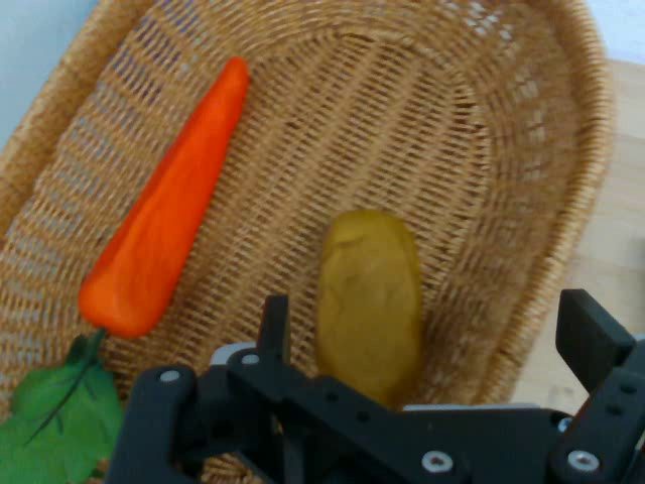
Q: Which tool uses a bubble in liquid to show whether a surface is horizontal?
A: A spirit level
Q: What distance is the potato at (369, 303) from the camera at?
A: 263 mm
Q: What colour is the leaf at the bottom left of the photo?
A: Green
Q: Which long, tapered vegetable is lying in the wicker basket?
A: A carrot
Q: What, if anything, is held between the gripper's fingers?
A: Nothing
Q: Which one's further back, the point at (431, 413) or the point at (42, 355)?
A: The point at (42, 355)
